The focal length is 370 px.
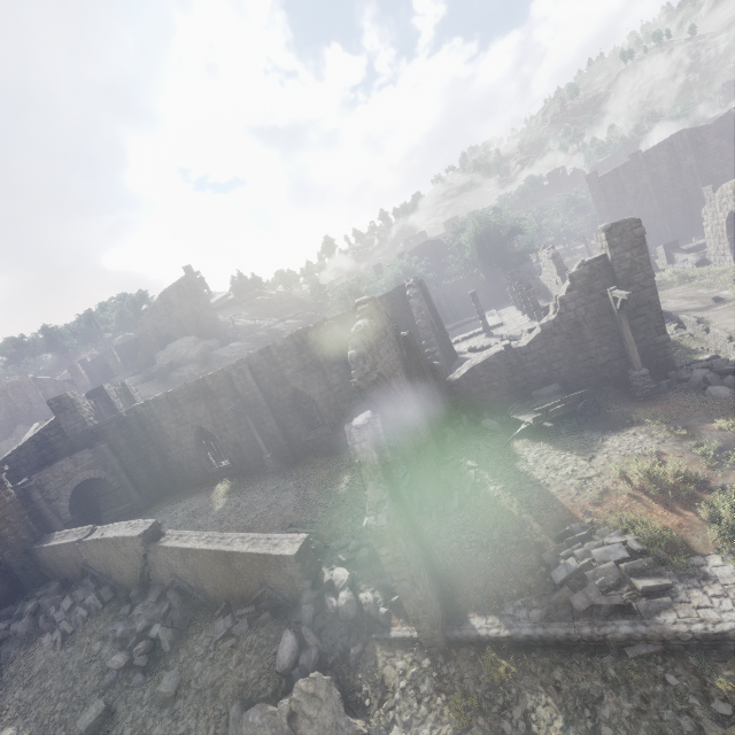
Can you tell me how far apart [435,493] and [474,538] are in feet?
6.65

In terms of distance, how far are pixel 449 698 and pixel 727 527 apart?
769cm

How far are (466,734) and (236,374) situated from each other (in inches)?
716

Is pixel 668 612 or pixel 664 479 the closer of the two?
pixel 668 612

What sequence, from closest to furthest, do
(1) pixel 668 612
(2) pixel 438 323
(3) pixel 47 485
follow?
(1) pixel 668 612 → (3) pixel 47 485 → (2) pixel 438 323

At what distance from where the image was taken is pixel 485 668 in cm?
851

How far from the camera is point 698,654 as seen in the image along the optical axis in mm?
7156

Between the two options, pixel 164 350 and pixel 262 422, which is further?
pixel 164 350

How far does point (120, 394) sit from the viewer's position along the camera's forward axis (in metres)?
31.3

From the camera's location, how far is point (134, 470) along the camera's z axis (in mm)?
24422

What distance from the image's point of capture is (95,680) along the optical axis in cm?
1227

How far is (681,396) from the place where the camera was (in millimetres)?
14234

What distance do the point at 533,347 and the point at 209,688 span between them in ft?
57.3

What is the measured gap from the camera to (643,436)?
1268 centimetres

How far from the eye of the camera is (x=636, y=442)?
12.5 meters

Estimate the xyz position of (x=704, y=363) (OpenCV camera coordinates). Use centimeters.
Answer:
(1367, -16, 1491)

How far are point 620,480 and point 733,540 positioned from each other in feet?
9.19

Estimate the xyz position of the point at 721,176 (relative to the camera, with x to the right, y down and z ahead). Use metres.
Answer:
(40.85, -22.05, 42.38)

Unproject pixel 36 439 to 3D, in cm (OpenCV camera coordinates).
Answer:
(-2112, 457, 2342)

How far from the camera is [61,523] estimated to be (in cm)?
1986

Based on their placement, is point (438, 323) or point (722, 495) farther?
point (438, 323)

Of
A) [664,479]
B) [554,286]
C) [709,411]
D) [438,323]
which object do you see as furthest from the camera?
[554,286]

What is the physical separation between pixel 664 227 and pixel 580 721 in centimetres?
5825
